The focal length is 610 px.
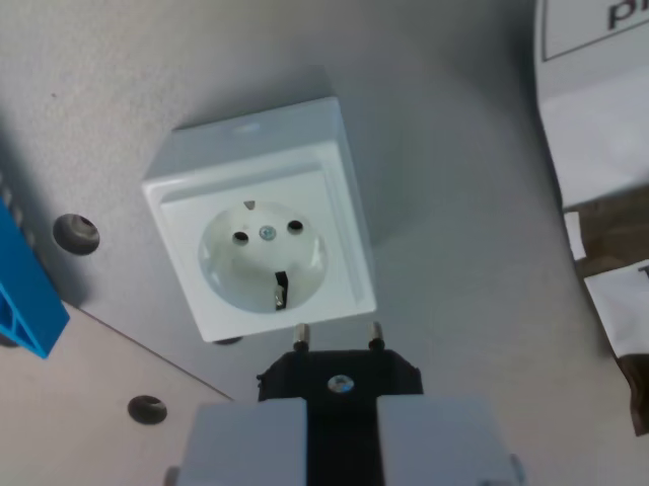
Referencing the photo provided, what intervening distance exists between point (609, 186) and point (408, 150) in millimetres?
72

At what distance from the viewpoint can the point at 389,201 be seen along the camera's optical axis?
0.23 metres

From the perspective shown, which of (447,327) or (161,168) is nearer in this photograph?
(161,168)

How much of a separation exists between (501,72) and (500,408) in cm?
14.8

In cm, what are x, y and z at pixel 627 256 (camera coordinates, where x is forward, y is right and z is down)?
(23.8, 11.7, 0.4)

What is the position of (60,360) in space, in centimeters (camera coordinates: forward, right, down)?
(26.9, -10.9, 4.9)

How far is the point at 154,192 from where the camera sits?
0.602 ft

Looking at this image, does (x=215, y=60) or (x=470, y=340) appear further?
(x=470, y=340)

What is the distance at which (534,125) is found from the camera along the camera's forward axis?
22.0 cm

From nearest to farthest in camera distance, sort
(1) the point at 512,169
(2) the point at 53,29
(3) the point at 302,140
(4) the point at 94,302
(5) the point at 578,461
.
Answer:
(3) the point at 302,140 → (2) the point at 53,29 → (1) the point at 512,169 → (4) the point at 94,302 → (5) the point at 578,461

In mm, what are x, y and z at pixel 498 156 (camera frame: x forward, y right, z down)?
(225, 64, -32)

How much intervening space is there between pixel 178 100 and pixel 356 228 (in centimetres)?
7.9

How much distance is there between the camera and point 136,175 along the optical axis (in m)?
0.23

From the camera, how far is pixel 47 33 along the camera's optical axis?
0.21m

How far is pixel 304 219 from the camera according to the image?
20.2 centimetres

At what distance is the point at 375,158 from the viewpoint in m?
0.23

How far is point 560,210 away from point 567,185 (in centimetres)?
1.5

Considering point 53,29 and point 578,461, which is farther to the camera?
point 578,461

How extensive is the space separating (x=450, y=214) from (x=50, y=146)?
5.76 inches

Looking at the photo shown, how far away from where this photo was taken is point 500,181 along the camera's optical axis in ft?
0.75

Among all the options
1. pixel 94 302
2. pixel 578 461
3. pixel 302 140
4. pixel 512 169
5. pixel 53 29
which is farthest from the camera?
pixel 578 461

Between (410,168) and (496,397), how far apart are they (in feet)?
0.38

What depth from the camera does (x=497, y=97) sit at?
8.50 inches
